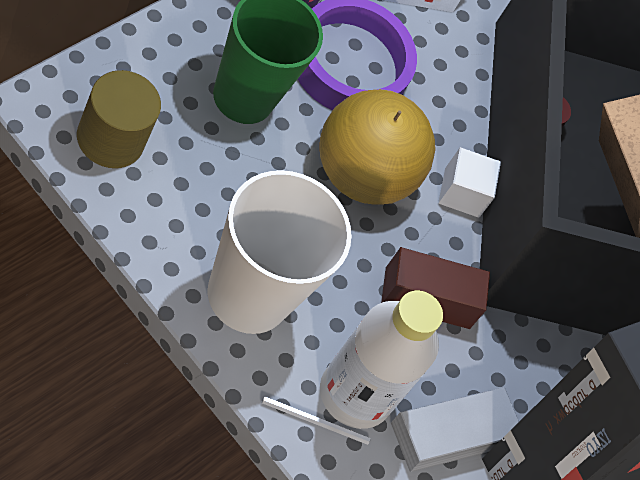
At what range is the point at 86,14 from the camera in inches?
82.73

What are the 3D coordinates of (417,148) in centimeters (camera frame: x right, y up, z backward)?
(6.9, 6.5, -134.8)

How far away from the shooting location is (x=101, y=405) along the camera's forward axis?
7.113ft

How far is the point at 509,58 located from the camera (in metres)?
1.459

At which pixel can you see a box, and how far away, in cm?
[454, 428], 130.7 cm

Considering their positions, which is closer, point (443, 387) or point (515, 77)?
point (443, 387)

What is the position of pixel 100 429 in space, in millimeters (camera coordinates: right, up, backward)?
(-250, -216, -2154)

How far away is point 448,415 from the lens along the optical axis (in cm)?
131.1

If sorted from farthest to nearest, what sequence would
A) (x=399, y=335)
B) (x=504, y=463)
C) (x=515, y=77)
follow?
(x=515, y=77) > (x=504, y=463) > (x=399, y=335)

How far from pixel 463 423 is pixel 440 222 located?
0.567ft

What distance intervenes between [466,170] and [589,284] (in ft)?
0.423

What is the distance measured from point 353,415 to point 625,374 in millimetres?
220

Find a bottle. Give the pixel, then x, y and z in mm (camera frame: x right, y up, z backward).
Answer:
(382,360), at (41, -78, -1229)

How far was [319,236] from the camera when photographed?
1290mm

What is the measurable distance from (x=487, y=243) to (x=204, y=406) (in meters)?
0.870

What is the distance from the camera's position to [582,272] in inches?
52.52

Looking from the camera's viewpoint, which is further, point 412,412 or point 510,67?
point 510,67

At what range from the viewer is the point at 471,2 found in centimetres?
152.3

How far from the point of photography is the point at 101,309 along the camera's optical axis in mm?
2226
